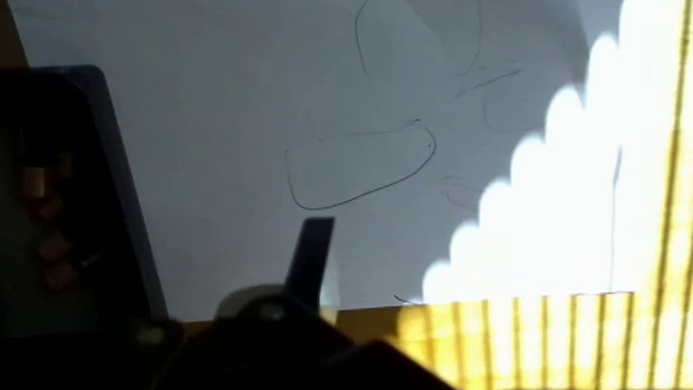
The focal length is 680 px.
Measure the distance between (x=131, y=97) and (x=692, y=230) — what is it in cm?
27.7

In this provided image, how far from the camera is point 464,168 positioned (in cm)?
31.9

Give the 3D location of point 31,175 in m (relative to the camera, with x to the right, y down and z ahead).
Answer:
(-0.136, -0.009, 0.307)

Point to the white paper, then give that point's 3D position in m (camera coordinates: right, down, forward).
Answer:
(215,21), at (-0.054, -0.072, 0.285)

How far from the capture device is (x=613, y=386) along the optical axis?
38.7cm

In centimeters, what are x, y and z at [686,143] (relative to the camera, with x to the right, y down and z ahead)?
(16.0, -2.4, 31.0)

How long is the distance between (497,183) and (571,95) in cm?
5.4

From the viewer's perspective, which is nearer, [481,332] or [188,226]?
[188,226]

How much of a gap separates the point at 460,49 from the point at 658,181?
0.120m

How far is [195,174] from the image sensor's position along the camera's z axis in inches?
12.74

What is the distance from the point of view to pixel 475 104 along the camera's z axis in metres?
0.302

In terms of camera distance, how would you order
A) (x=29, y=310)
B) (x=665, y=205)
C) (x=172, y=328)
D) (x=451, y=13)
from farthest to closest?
1. (x=29, y=310)
2. (x=665, y=205)
3. (x=451, y=13)
4. (x=172, y=328)

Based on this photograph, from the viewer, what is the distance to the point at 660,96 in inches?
11.71

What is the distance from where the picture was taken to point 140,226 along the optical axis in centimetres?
33.6

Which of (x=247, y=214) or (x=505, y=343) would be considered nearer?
(x=247, y=214)

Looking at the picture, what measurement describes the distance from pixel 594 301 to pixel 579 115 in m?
0.110

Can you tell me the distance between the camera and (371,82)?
0.297 meters

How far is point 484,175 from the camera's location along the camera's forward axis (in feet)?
1.051
